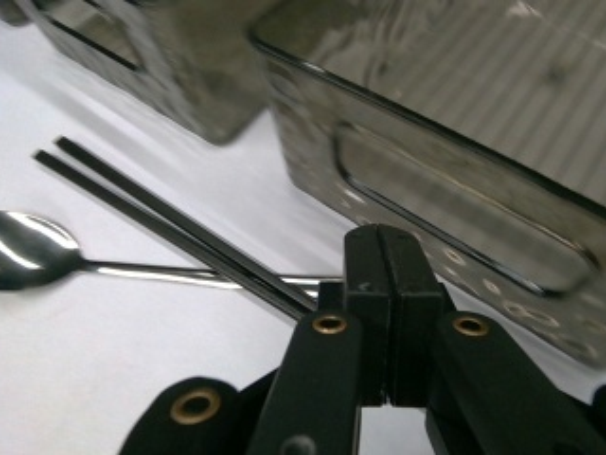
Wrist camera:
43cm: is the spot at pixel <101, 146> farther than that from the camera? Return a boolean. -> false
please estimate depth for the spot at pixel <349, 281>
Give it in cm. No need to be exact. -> 8cm
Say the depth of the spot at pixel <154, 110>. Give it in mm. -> 227mm
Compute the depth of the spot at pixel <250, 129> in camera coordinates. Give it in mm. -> 211mm
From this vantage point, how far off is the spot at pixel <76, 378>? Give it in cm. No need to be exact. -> 16cm
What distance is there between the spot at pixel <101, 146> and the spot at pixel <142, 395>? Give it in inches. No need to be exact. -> 5in
